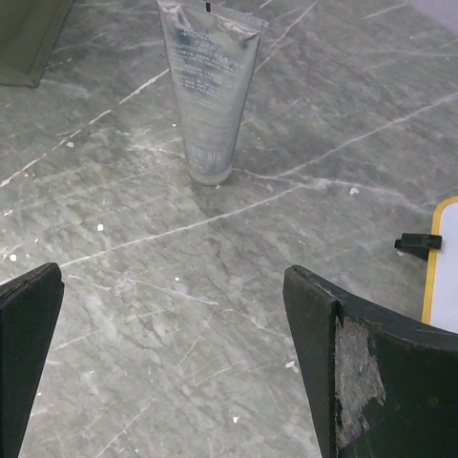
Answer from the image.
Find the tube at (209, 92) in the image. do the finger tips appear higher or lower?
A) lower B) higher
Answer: A) lower
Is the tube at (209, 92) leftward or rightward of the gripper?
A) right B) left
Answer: A) right
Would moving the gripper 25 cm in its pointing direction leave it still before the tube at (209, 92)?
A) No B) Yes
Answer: A) No
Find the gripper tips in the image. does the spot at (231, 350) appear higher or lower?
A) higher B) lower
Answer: B) lower
